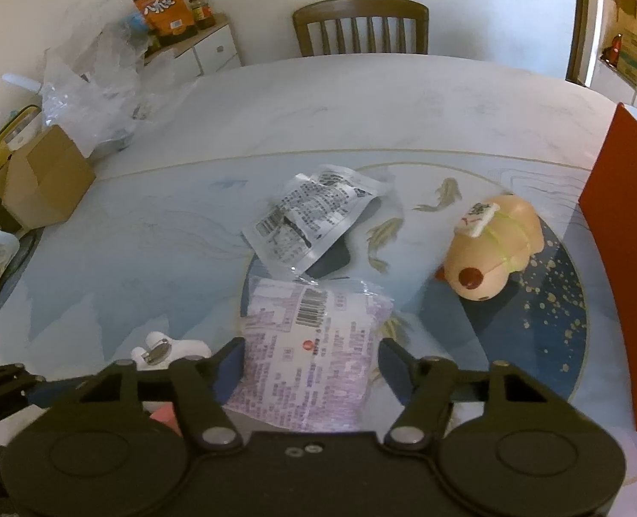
* **the purple-printed packet @ column 308, row 358/the tan pig toy @ column 492, row 251 farther from lens:** The tan pig toy.
* **farther item, the point at column 342, row 269 vs the point at column 541, row 67:** The point at column 541, row 67.
* **range to the silver sachet @ column 317, row 217:** 23.0 centimeters.
* **depth at the point at column 244, row 184:** 29.0 centimeters.
* **the tan pig toy @ column 492, row 251 ↔ the purple-printed packet @ column 308, row 358 distance:** 11.4 centimeters.
* **closest to lens, the point at column 200, row 200 or the point at column 359, row 226:** The point at column 359, row 226.
* **distance from camera to the point at column 116, row 256:** 26.5 centimeters.
